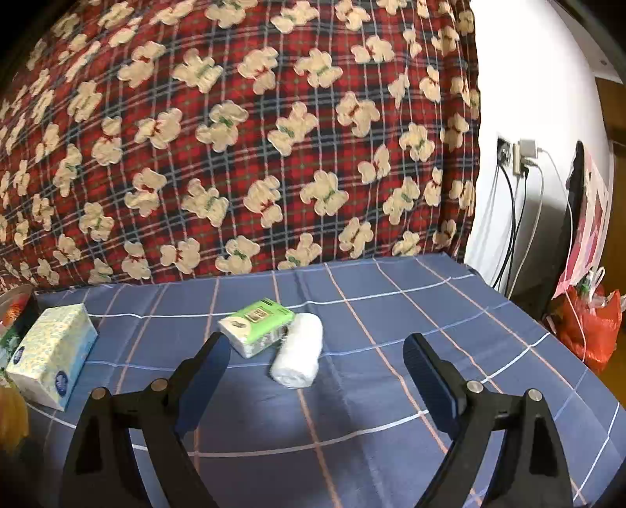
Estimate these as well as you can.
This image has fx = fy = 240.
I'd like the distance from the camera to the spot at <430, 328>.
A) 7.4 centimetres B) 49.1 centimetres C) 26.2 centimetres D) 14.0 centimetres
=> C) 26.2 centimetres
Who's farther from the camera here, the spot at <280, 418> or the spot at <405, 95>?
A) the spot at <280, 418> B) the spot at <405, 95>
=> B) the spot at <405, 95>
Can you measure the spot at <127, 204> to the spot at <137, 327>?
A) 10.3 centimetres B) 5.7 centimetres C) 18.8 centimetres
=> C) 18.8 centimetres
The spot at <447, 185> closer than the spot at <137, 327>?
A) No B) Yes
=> A) No
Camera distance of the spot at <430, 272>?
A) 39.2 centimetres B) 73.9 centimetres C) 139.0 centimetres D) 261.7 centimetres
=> A) 39.2 centimetres
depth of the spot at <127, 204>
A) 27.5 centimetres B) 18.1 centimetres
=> A) 27.5 centimetres
